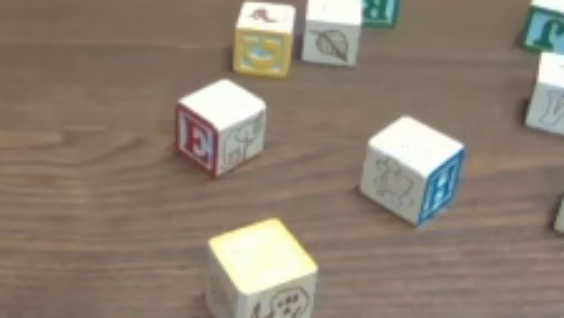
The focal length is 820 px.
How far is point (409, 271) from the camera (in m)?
0.33
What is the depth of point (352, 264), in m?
0.33
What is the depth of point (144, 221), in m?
0.35
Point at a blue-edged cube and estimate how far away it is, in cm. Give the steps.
Location: (414, 156)
Edge pixels: (369, 150), (454, 192)
Size in pixels = sqrt((454 - 369)**2 + (192 - 150)**2) = 95 px
Real size ~ 4.2 cm
Distance = focal length * real size / size in pixels = 820 * 4.2 / 95 = 36.3 cm
